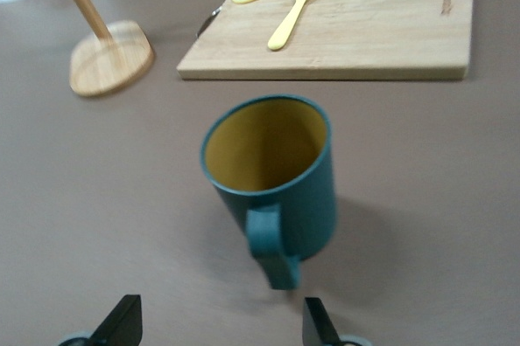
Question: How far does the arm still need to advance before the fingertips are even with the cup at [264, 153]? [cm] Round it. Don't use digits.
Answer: Ten centimetres.

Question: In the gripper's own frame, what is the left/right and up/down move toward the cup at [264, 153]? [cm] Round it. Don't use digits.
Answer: Right by three centimetres, then up by eight centimetres.

